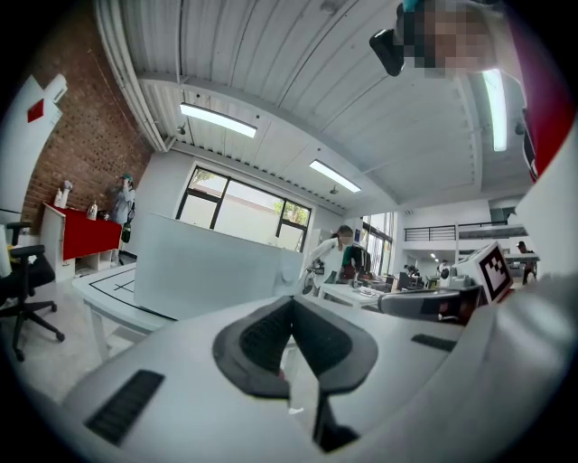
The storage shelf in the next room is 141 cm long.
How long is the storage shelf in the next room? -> 141 cm
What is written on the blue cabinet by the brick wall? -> The cabinet there is red and white, not blue.
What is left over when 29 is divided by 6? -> Dividing 29 by 6 leaves a remainder of 5.
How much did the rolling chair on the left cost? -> I can't tell the chair's price from a photo.
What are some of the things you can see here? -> There are gripper jaws, white tables, a rolling chair, a brick wall, windows, ceiling lights and a few people.
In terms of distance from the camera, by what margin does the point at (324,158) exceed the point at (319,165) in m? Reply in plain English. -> Depth difference is 0.3 metres.
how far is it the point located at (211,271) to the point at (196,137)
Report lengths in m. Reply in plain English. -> Close to 3.3 metres.
